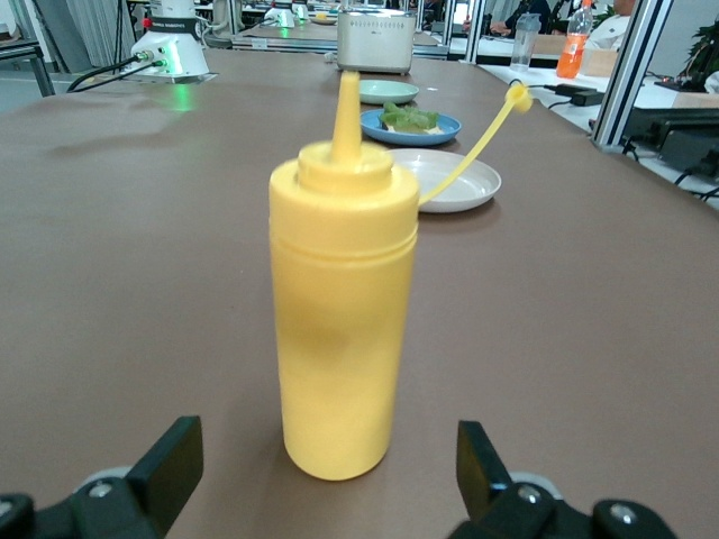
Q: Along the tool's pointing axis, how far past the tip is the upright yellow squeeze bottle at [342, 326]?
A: 0.016 m forward.
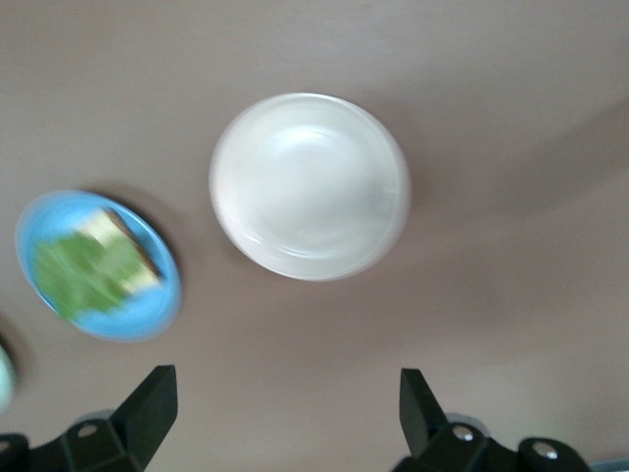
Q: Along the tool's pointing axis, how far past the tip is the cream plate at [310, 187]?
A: 0.259 m forward.
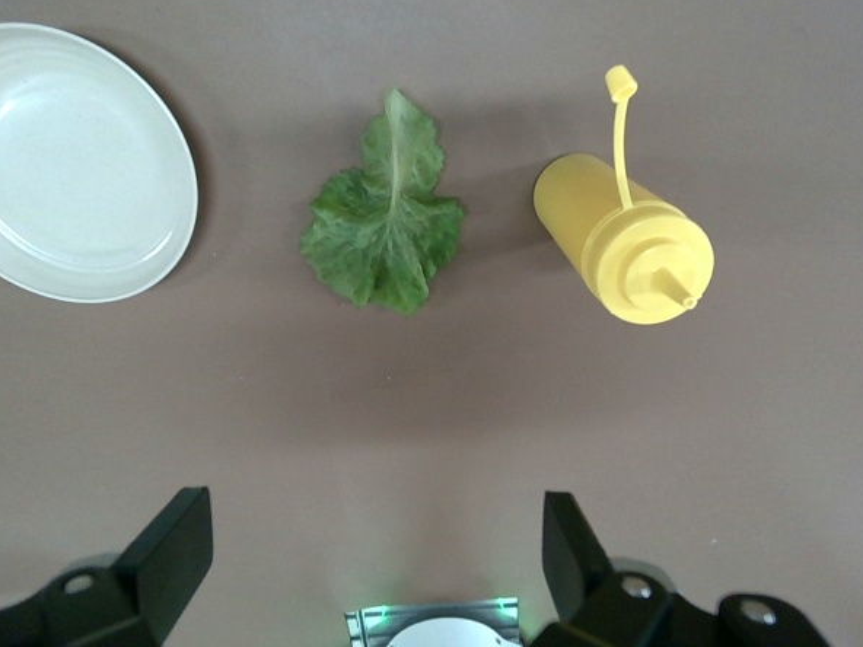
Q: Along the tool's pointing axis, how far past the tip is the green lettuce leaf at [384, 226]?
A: 0.276 m forward.
